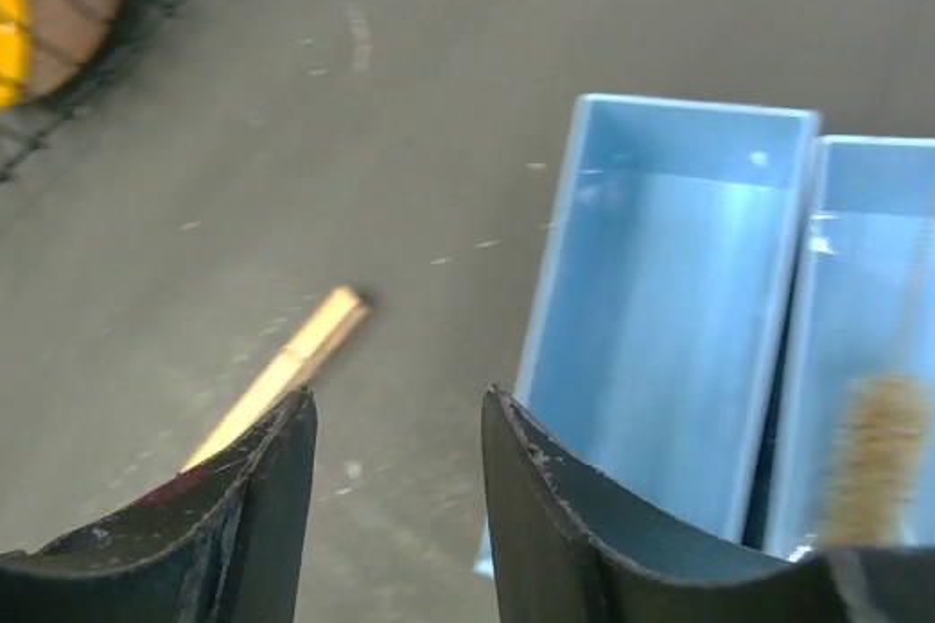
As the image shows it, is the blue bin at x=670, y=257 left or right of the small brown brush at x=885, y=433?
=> Left
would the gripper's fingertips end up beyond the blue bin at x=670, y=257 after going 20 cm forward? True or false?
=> True
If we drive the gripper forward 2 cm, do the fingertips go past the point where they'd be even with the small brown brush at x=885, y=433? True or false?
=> False
